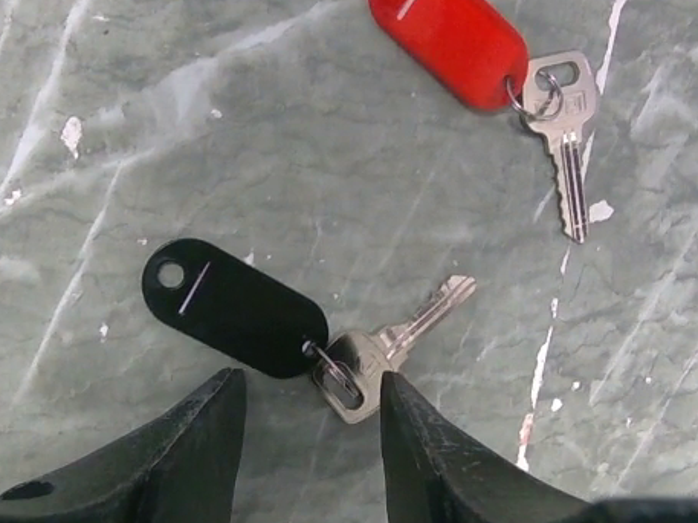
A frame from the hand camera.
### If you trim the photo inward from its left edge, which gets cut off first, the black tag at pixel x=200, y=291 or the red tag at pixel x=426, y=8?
the black tag

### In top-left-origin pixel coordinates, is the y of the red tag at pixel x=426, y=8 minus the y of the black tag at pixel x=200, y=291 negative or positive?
negative

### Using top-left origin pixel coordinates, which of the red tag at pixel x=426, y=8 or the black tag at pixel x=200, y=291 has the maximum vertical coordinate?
the black tag

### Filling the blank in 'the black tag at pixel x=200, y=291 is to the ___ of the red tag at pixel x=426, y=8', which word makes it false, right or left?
right

